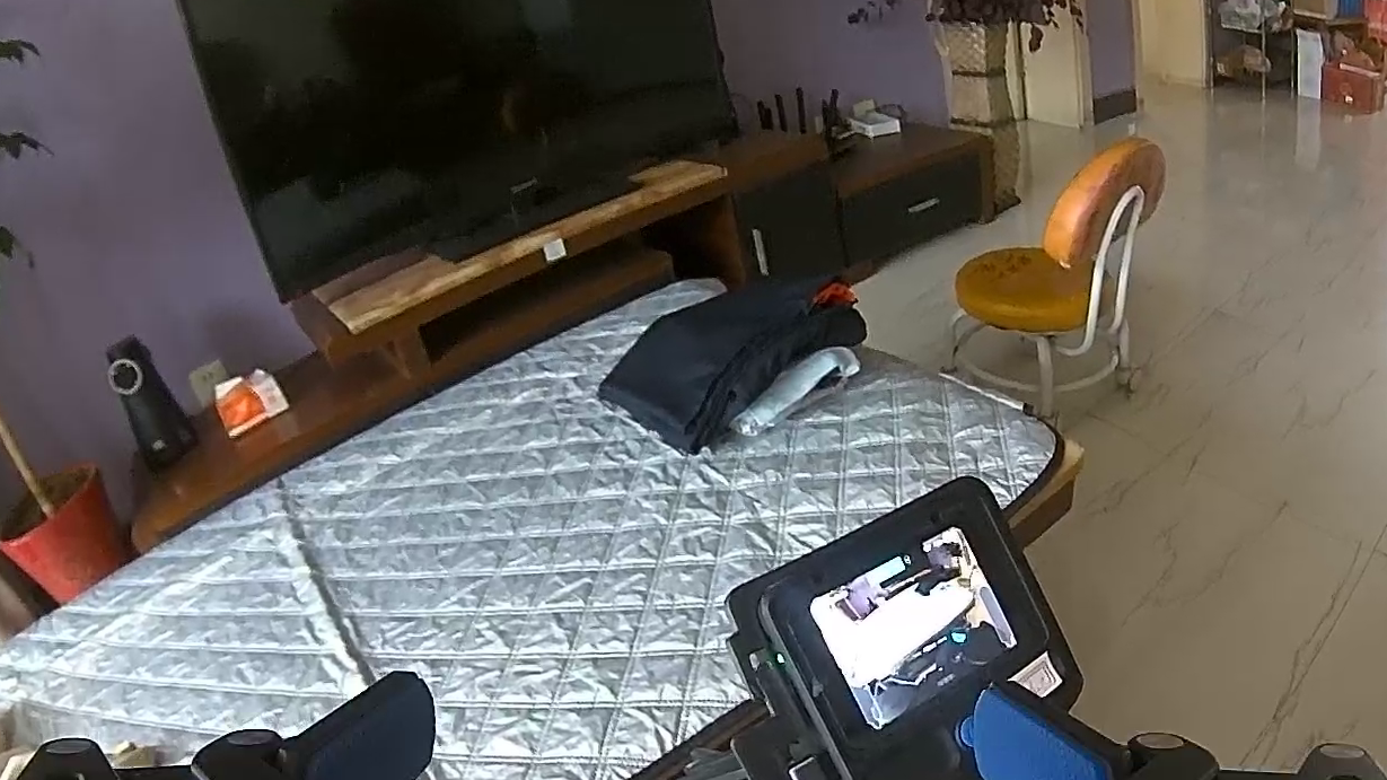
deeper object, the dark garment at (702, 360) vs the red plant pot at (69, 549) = red plant pot
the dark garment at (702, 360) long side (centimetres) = 24.6
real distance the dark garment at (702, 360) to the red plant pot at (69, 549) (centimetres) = 117.6
